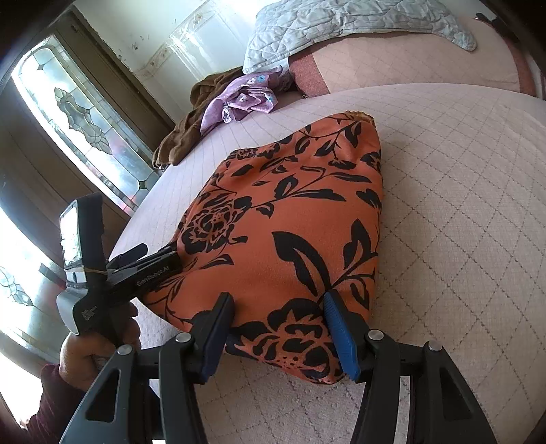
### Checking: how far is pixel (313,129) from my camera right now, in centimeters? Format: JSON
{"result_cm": 20.4}

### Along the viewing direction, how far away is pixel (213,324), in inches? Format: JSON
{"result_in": 3.3}

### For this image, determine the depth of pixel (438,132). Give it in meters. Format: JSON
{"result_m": 0.188}

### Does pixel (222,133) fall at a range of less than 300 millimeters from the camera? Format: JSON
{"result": false}

